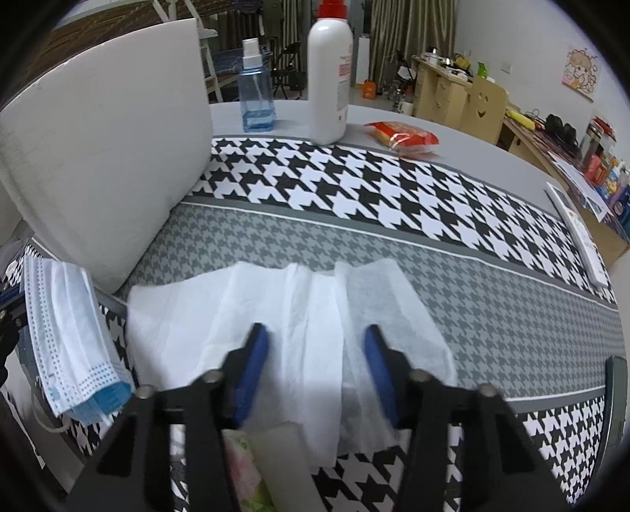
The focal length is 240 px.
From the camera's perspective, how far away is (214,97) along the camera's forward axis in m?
1.885

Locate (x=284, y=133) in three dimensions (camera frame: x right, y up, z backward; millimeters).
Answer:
(-39, 166, -262)

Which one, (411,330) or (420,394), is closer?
(420,394)

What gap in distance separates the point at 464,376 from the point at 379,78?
11.855 ft

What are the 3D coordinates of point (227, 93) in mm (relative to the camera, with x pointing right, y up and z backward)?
(-1061, 2108, -2207)

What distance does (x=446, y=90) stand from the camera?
1.095 meters

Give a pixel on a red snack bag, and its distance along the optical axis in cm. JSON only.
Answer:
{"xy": [402, 138], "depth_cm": 22.3}

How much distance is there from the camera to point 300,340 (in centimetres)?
12.5

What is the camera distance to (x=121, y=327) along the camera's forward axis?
0.123 m

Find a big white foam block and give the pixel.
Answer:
[106, 158]

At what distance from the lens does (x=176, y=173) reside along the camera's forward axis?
0.170 m

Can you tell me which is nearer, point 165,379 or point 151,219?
point 165,379

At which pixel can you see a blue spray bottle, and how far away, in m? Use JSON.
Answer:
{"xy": [256, 95], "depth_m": 0.230}

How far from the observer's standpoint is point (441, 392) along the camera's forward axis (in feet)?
0.211

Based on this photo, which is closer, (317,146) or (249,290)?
(249,290)

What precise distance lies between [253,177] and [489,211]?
0.772 feet

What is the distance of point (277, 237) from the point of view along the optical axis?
0.166 m

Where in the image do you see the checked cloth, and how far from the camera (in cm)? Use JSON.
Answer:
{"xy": [394, 185], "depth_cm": 20.4}

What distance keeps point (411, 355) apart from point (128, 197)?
0.208 metres

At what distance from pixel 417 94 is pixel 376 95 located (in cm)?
96.9

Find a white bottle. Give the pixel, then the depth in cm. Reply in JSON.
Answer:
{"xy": [329, 75], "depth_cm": 17.5}

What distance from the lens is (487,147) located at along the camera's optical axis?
28.8 cm
